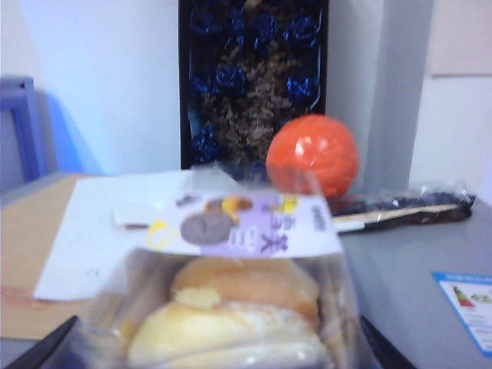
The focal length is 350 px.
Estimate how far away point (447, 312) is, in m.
0.170
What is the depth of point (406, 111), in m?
0.488
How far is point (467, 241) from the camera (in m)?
0.245
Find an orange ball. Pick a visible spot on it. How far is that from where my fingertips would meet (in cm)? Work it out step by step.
Where the fingertips would meet: pixel (217, 319), depth ~ 9.6 cm
Orange ball: pixel (315, 144), depth ~ 27.1 cm
Forward = object depth - fingertip depth = 27.1 - 9.6 = 17.5 cm
Right of the fingertips ~ 5.9 cm
Down from the fingertips ~ -6.8 cm
Straight-line distance = sqrt(forward**2 + right**2 + down**2) = sqrt(17.5**2 + 5.9**2 + (-6.8)**2) = 19.7 cm
